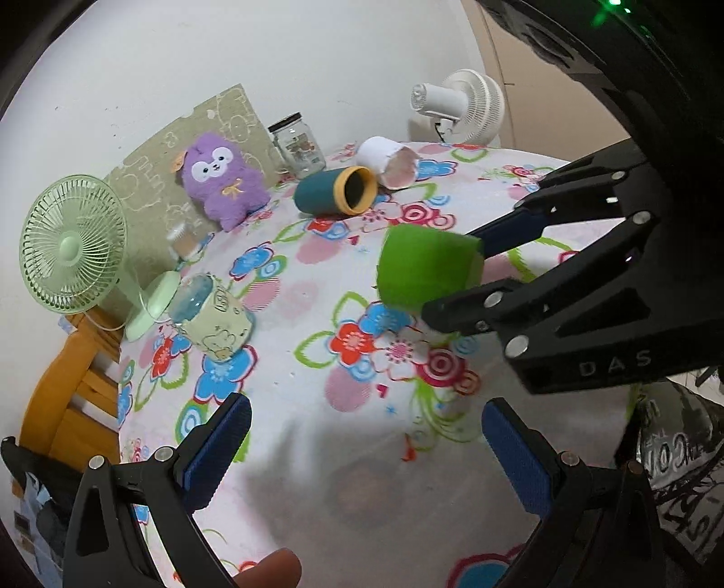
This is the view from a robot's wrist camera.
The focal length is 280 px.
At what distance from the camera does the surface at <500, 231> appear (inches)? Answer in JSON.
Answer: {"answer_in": 5.2}
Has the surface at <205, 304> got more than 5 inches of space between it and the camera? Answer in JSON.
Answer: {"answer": true}
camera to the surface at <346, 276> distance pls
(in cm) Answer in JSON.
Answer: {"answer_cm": 26.0}
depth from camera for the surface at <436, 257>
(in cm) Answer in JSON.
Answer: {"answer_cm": 13.1}
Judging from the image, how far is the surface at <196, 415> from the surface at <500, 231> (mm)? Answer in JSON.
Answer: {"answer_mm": 285}
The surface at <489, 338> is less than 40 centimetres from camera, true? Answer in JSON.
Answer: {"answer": true}
